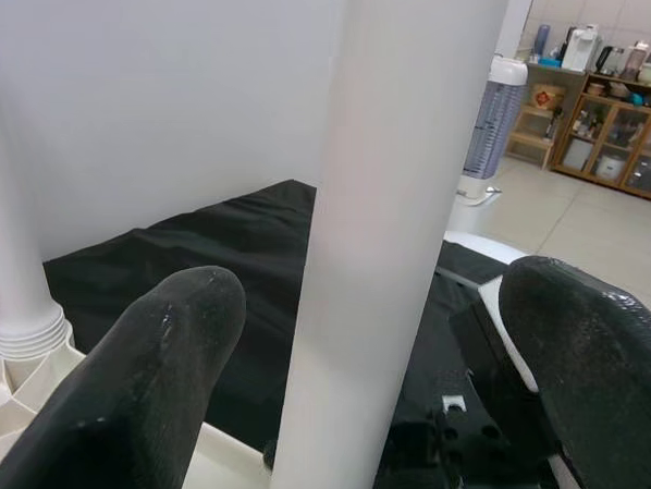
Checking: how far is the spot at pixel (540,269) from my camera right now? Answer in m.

0.090 m

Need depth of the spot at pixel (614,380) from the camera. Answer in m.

0.065 m

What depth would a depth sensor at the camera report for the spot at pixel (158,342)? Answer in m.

0.065 m

